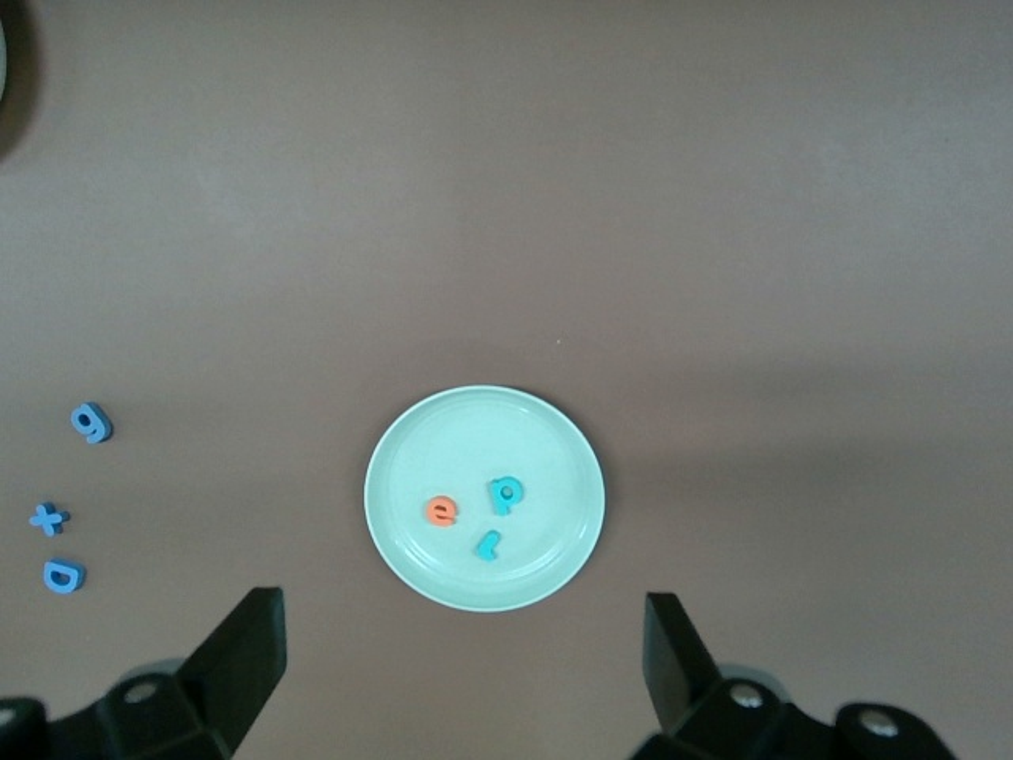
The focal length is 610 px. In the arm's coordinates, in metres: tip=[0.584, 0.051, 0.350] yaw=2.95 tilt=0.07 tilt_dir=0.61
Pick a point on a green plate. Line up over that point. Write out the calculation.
Green plate: at (428, 458)
Where the gripper would land: (513, 385)
Offset right in the image ≈ -0.074 m
Offset up in the image ≈ -0.062 m
Image right, in the arm's axes = (cos(yaw), sin(yaw)) = (cos(2.95), sin(2.95)) = (-0.982, 0.190)
Image up, in the arm's axes = (-sin(yaw), cos(yaw)) = (-0.190, -0.982)
Move = offset right · image right + offset up · image up = -0.074 · (-0.982, 0.190) + (-0.062) · (-0.190, -0.982) = (0.084, 0.047) m
New position = tip + move = (0.584, 0.051) + (0.084, 0.047) = (0.668, 0.098) m
Distance to move = √(0.084² + 0.047²) = 0.096 m
Lined up to begin with (within 0.02 m)? 0.096 ≥ 0.02, so no
